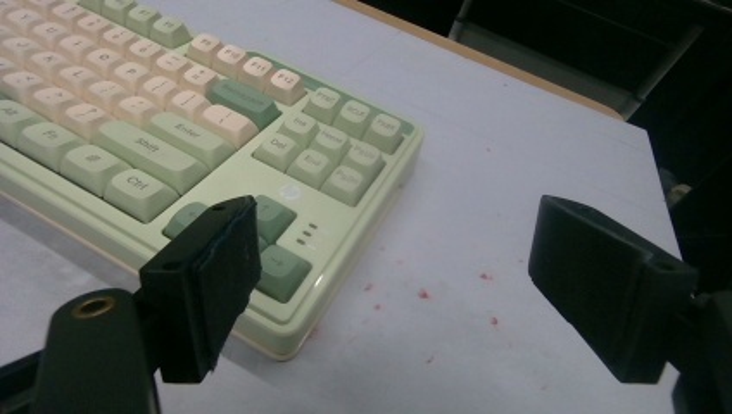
Distance of the point at <461, 33> from the lens? Reply in plain English.
Along the camera's viewing axis, the point at <461, 33> is 155.1 cm out.
How far away does the point at <320, 218> sit from the point where this was shot? Reply in plain English.
Seen from the camera, the point at <320, 218> lies at a depth of 16.8 cm.
What is the true 3D distance from the point at <28, 150> to the point at <461, 33>? Reply in plain English.
The Euclidean distance from the point at <28, 150> to the point at <461, 33> measures 165.0 cm.
is the point at <28, 150> more distant from the lens than the point at <729, 225>
Reply YES or NO.
NO
In this image, is the point at <387, 233> over 10 cm away from the camera? Reply YES or NO.
YES
Which has the lower depth value, the point at <69, 62> or the point at <461, 352>? Reply in plain English.
Checking the point at <69, 62> against the point at <461, 352>, the one with less depth is the point at <461, 352>.
